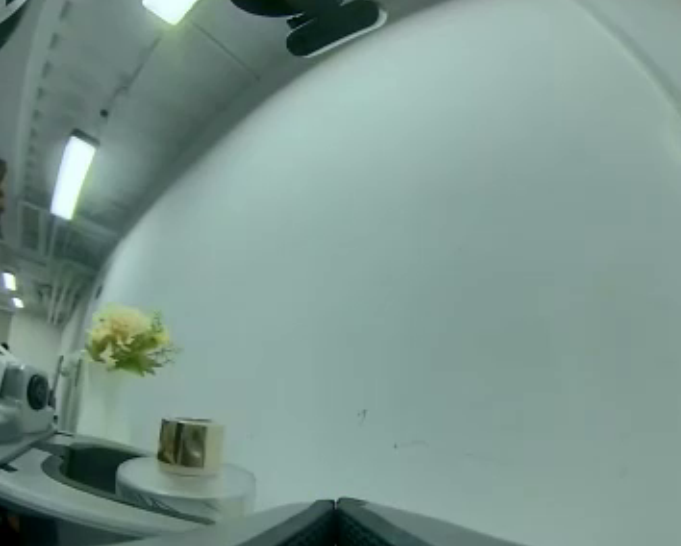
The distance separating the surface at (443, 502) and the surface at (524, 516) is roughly 9.2 centimeters.
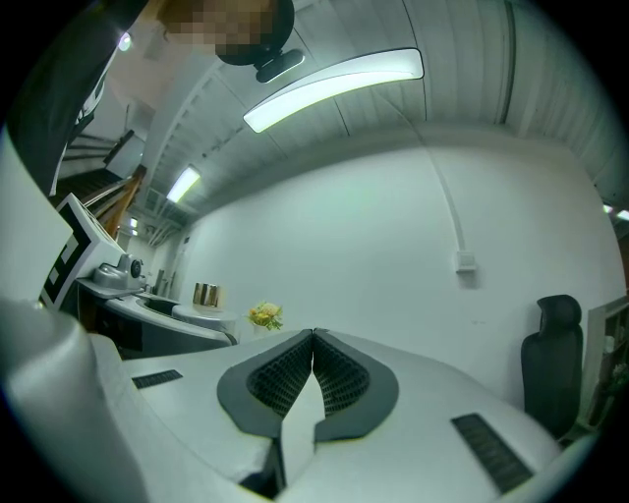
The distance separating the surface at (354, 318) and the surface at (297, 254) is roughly 51.7 centimeters.
